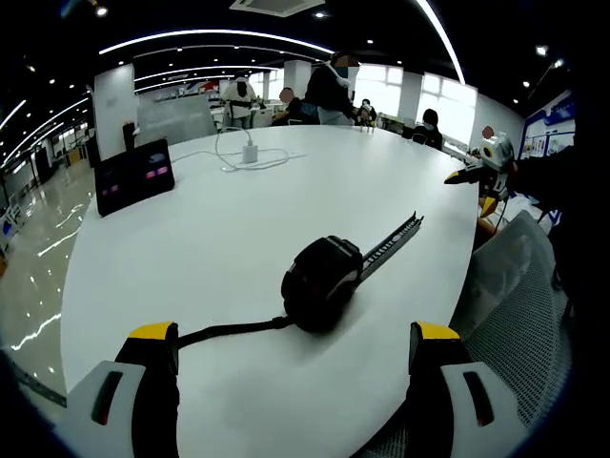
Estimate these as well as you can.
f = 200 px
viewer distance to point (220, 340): 17.8 cm
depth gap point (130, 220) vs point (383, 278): 5.4 cm
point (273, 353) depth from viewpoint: 17.5 cm
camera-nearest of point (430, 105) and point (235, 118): Point (235, 118)
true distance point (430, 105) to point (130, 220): 533.0 cm
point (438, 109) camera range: 312.5 cm
